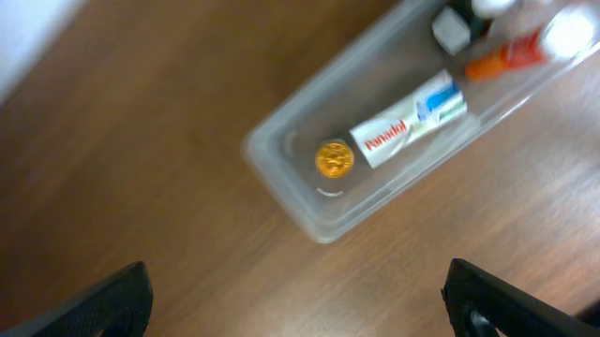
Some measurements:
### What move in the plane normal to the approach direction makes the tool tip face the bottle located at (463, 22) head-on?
Right 162 mm, then up 71 mm.

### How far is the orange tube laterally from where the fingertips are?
Right 190 mm.

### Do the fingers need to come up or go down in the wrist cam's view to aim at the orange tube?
Up.

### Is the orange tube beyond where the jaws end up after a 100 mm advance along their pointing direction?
Yes.

